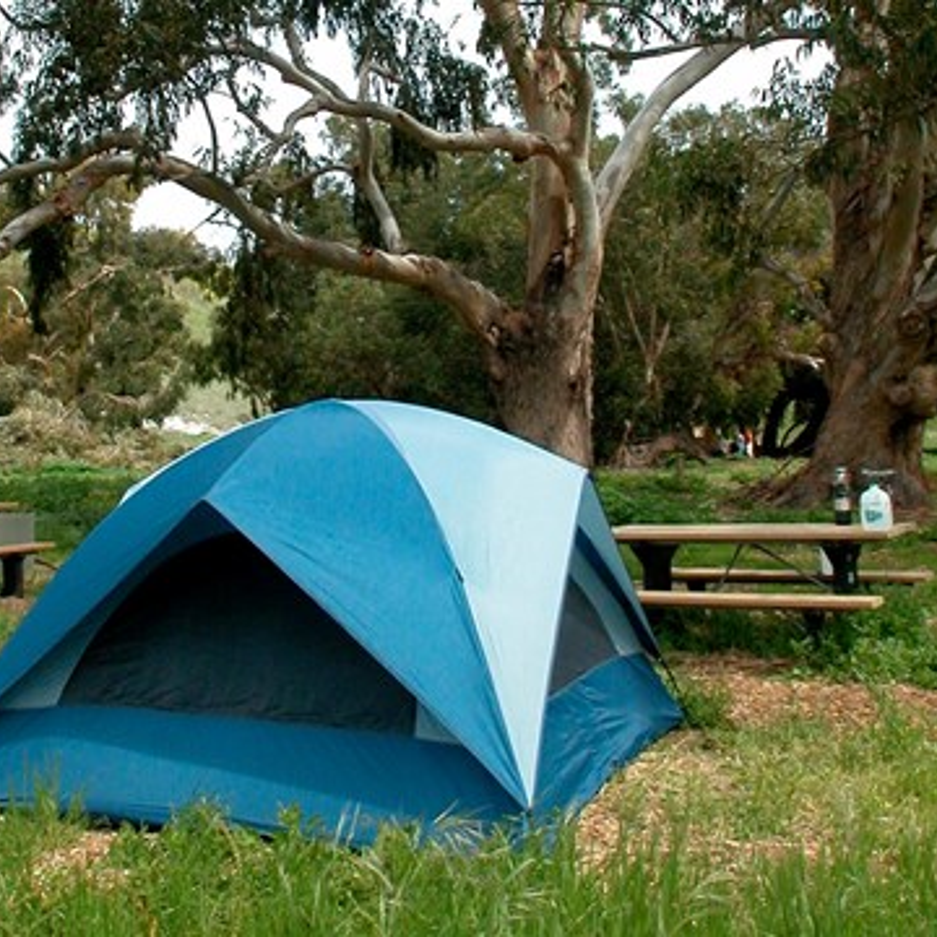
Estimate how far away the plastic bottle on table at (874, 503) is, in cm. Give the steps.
Opposite edges: (875, 480), (875, 530)
True span ~ 27.7 cm
Span in the image = 530 - 480 = 50 px
Focal length ~ 1490 px
Depth = focal length * true span / span in the image = 1490 * 27.7 / 50 = 825.5 cm
